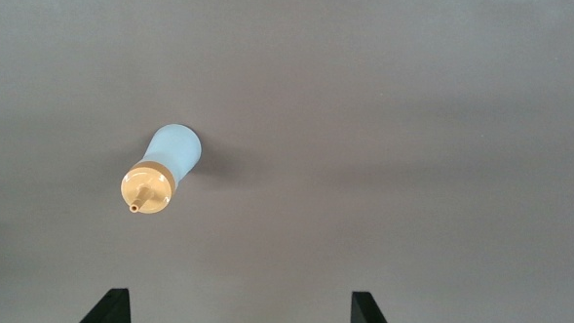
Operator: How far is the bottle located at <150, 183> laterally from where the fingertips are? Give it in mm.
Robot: Roughly 109 mm left for the bottle located at <150, 183>.
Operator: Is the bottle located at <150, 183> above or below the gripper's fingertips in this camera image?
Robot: In the camera image, the bottle located at <150, 183> is above the gripper's fingertips.
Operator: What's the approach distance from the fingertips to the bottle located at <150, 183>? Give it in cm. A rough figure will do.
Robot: Roughly 23 cm ahead of the tips.
